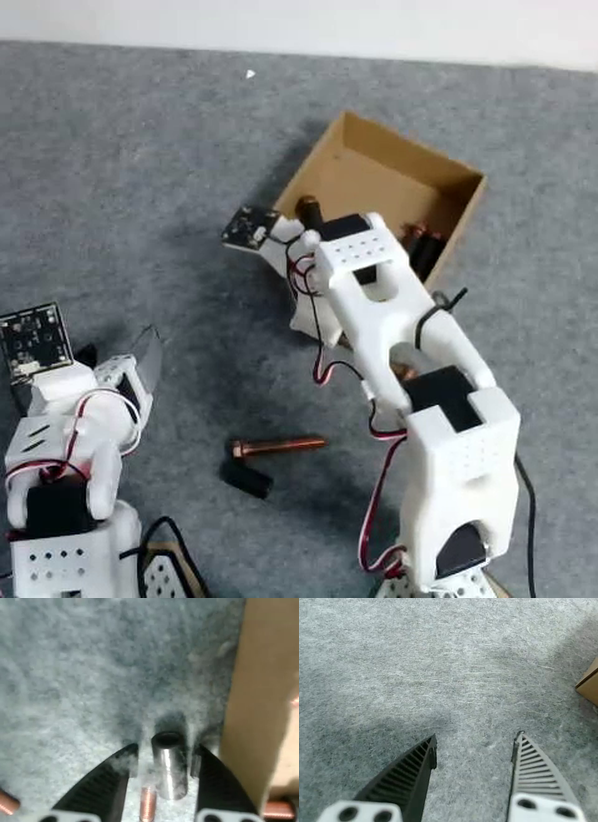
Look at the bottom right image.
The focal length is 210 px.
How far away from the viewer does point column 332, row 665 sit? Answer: Maybe 0.202 m.
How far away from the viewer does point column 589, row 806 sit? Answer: Maybe 0.169 m.
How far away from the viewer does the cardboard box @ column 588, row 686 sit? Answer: Maybe 0.209 m.
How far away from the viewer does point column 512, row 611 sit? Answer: Maybe 0.273 m.
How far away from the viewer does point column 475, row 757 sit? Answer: Maybe 0.177 m.
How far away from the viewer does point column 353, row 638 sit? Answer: Maybe 0.221 m.
